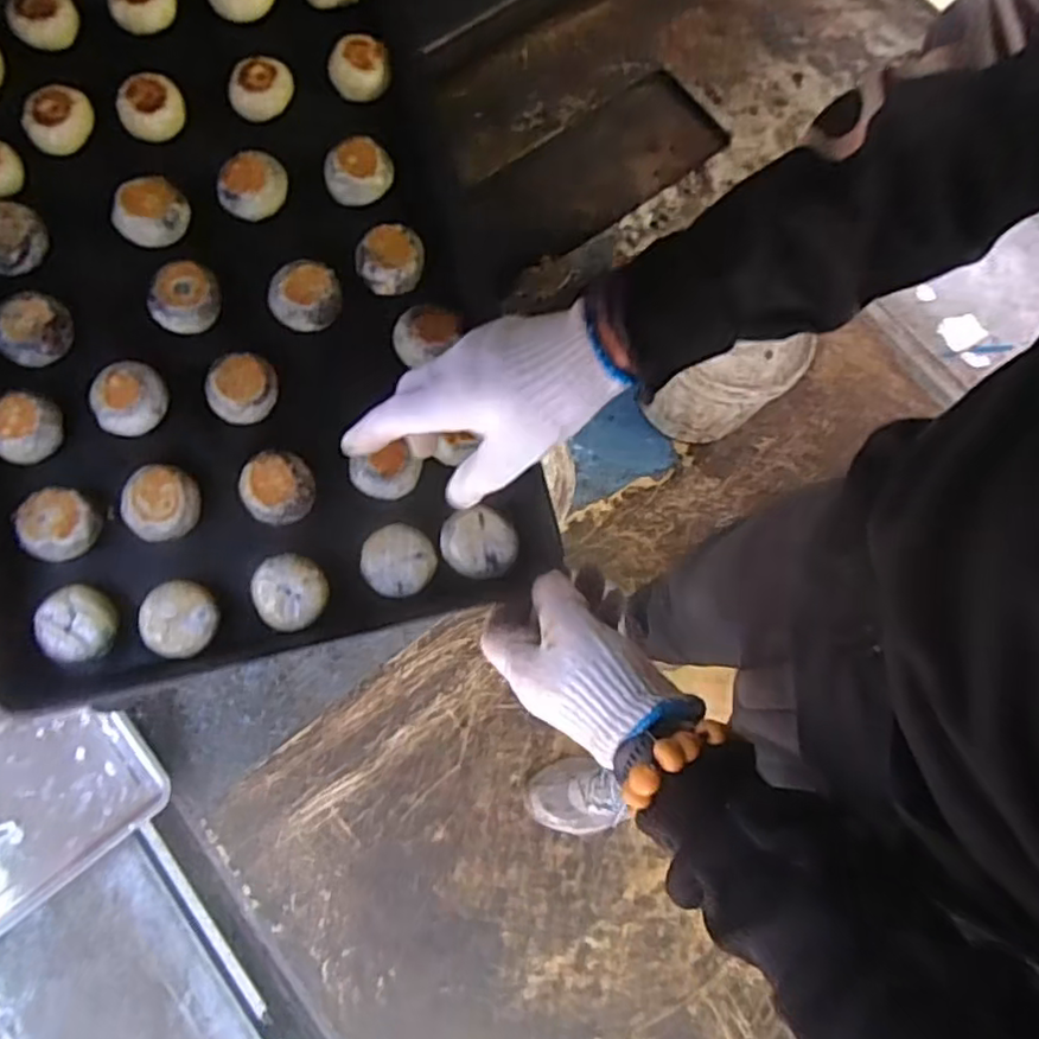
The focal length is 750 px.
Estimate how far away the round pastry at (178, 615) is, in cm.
53.8
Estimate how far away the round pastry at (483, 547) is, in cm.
55.3
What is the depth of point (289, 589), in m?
0.525
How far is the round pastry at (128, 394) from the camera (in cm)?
56.5
